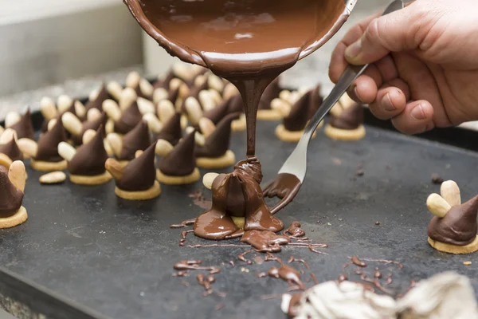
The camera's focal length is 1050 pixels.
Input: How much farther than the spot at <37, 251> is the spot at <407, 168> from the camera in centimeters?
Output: I'd say 13.8 centimetres.
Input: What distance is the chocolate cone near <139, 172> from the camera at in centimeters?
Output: Depth: 71.7 centimetres.
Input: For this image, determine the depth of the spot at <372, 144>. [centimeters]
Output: It's 83.8 centimetres away.
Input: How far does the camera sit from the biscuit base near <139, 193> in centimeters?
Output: About 72.5 centimetres.
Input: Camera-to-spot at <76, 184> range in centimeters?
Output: Depth: 75.1 centimetres.
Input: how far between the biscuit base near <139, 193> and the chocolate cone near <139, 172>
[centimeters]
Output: I'd say 1.6 centimetres.
